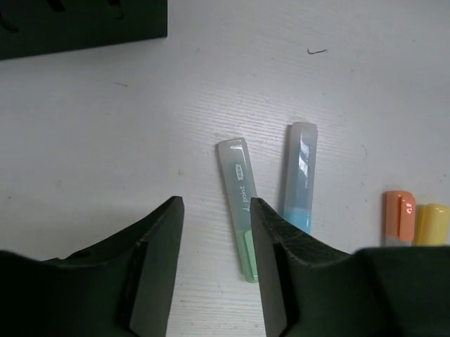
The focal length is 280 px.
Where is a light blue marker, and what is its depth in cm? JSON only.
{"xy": [304, 133], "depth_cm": 22.9}
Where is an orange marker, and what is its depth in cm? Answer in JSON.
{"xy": [401, 201], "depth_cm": 24.6}
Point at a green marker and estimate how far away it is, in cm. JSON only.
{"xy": [233, 151], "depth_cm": 22.0}
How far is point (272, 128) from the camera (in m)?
0.236
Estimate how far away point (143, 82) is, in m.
0.214
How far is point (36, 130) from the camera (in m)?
0.199
